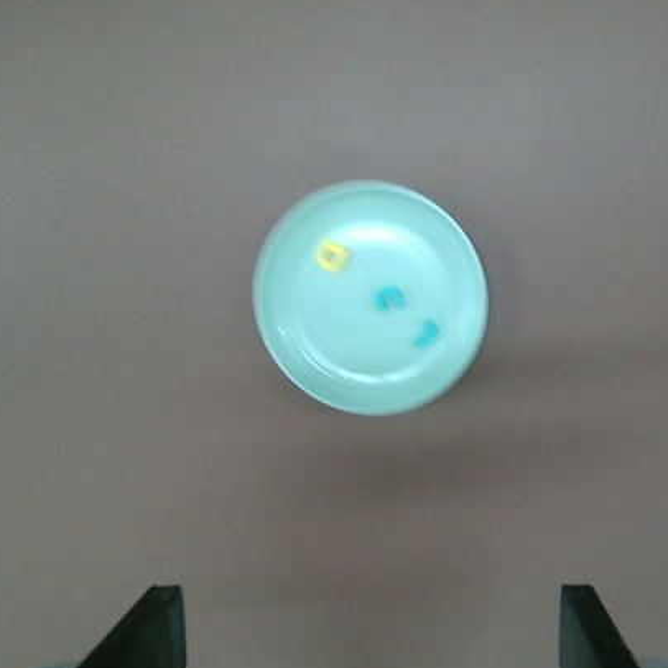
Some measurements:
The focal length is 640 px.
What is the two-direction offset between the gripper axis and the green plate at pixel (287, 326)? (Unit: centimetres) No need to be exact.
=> Move 10 cm to the left and 5 cm up.
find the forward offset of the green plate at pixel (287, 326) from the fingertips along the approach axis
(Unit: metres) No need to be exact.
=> 0.40 m more.
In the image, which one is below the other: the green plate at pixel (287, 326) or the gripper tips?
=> In the image, the gripper tips are below the green plate at pixel (287, 326).
